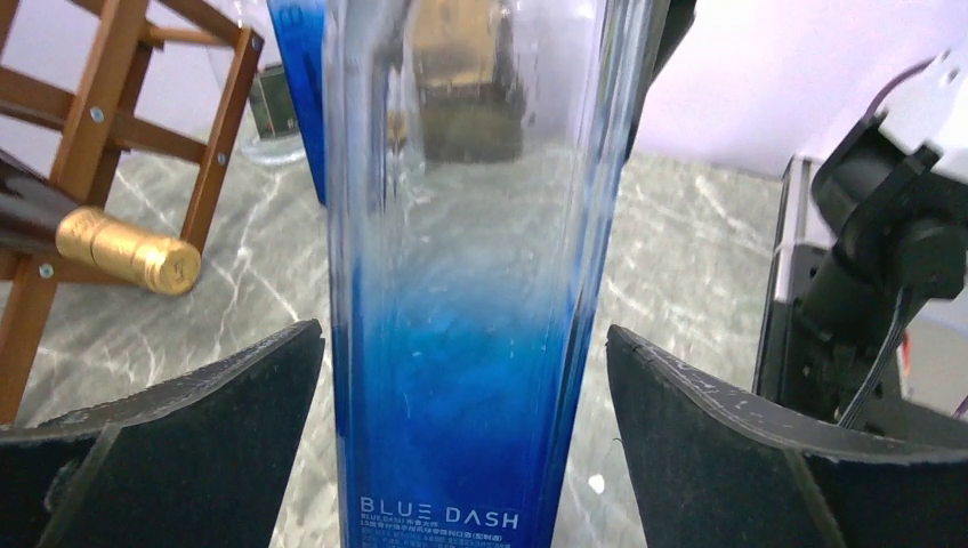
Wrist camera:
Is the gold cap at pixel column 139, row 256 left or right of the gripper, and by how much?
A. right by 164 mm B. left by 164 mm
B
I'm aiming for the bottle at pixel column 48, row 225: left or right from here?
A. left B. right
A
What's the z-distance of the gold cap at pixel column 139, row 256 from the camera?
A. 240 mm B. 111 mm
A
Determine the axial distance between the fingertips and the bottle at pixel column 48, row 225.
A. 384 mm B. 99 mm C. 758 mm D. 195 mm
B
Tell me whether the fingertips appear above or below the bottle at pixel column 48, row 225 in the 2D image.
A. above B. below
B
